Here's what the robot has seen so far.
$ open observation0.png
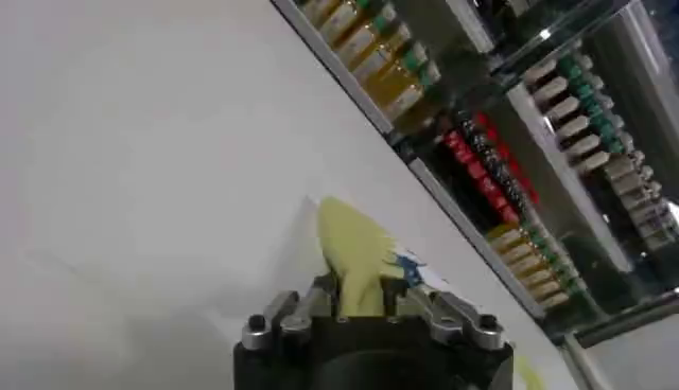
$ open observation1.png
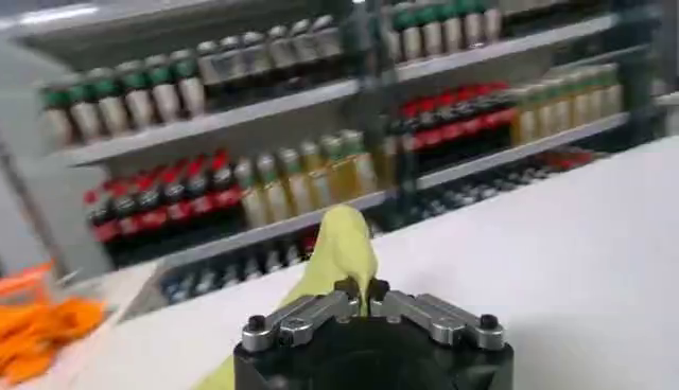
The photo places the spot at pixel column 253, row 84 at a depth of 106.2 centimetres.
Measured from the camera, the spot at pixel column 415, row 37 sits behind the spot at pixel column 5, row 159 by 28.8 centimetres.
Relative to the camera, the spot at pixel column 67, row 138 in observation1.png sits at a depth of 95.3 centimetres.
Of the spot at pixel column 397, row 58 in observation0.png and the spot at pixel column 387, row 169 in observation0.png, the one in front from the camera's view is the spot at pixel column 387, row 169 in observation0.png.
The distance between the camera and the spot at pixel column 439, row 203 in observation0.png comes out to 117.2 centimetres.
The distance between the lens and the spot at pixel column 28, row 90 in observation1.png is 108.7 centimetres.
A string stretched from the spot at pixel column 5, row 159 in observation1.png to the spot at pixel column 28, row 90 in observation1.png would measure 38.8 centimetres.
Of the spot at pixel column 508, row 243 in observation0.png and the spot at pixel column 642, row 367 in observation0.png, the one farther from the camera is the spot at pixel column 642, row 367 in observation0.png.
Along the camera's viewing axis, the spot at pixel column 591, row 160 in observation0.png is 113.0 centimetres out.
